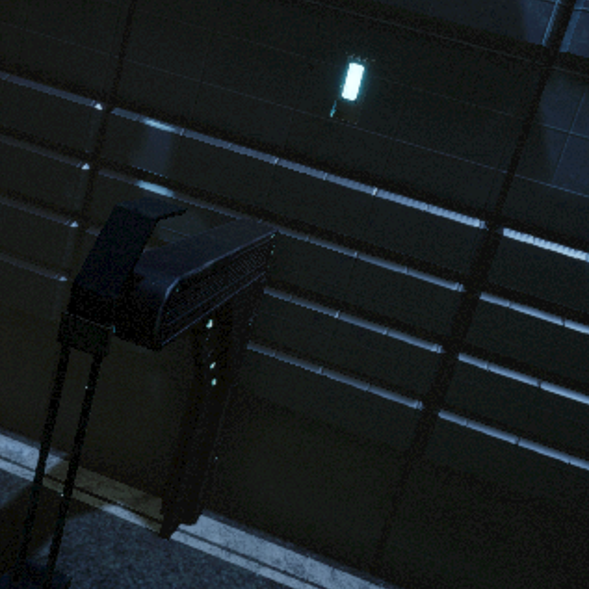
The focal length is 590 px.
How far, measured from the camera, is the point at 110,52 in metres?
8.90

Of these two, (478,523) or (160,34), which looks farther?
(478,523)

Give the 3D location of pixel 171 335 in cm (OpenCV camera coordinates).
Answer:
(-116, 36, 593)

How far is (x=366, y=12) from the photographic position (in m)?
7.85

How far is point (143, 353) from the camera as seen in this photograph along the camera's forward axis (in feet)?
32.0

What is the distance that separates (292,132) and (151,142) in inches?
84.2

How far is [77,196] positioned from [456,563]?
26.9ft

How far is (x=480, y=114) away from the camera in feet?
25.7

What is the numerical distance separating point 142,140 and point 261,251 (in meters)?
2.60

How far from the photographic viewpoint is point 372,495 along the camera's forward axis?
9605 millimetres

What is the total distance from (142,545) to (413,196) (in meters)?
6.51

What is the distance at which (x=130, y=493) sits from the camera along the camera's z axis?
1033cm

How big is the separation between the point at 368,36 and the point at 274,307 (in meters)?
4.15

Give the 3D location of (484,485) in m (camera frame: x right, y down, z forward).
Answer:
(2.89, 2.83, 9.11)

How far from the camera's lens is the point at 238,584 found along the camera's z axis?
9127 millimetres

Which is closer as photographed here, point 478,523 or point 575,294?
point 575,294

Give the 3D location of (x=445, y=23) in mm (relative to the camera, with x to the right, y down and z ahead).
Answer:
(2023, -3635, 7485)

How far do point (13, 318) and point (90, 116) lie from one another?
12.4 feet

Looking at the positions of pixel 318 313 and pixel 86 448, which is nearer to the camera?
pixel 318 313

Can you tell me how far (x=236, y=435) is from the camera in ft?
32.6

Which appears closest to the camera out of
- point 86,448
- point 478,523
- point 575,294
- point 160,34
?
point 575,294

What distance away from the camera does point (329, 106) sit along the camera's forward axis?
327 inches

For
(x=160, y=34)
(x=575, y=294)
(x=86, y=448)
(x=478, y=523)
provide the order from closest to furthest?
(x=575, y=294), (x=160, y=34), (x=478, y=523), (x=86, y=448)
